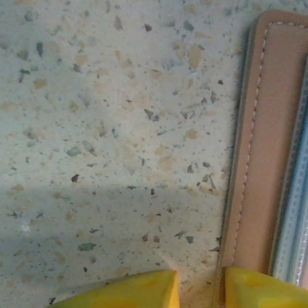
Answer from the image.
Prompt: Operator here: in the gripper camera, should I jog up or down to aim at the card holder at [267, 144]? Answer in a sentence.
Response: That's a move up.

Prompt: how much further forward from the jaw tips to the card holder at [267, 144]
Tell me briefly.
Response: 1.0 cm from the fingertips.

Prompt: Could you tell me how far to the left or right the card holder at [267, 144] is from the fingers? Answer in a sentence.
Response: I'd say 1.9 cm to the right.

